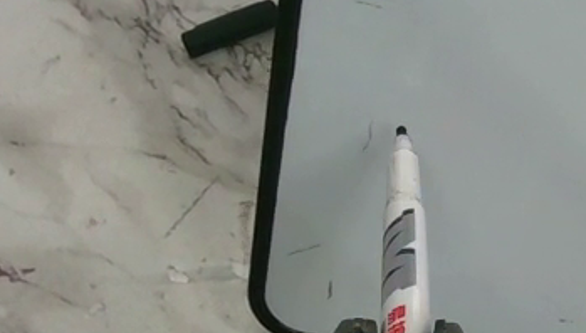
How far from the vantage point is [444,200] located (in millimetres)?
222

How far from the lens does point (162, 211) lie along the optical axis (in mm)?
294

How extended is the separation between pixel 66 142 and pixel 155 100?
3.7cm

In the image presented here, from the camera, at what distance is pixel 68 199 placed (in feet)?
0.968

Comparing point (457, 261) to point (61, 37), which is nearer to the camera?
point (457, 261)

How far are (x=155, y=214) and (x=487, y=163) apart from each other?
138 millimetres

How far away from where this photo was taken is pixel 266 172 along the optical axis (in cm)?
22.5

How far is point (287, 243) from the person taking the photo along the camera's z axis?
0.781 ft

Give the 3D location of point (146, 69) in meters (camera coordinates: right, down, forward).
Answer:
(-0.058, -0.038, 0.319)

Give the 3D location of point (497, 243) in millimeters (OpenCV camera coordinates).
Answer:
(66, 24, 226)

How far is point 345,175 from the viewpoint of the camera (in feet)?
0.731

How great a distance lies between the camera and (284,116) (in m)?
0.215

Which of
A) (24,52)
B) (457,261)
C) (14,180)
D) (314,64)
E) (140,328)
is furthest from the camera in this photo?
(24,52)

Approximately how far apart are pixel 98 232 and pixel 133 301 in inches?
1.19

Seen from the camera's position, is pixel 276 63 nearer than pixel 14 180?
Yes

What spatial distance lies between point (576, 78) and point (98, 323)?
188mm

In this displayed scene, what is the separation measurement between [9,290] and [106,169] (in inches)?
2.22

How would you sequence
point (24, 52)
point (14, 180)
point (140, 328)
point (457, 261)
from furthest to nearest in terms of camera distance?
point (24, 52) → point (14, 180) → point (140, 328) → point (457, 261)

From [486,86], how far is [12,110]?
7.62 inches

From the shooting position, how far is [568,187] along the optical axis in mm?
210

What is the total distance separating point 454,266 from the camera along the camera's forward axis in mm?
234

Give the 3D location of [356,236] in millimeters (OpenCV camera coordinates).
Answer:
(21, 22, 233)

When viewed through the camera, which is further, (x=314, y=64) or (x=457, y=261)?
(x=457, y=261)
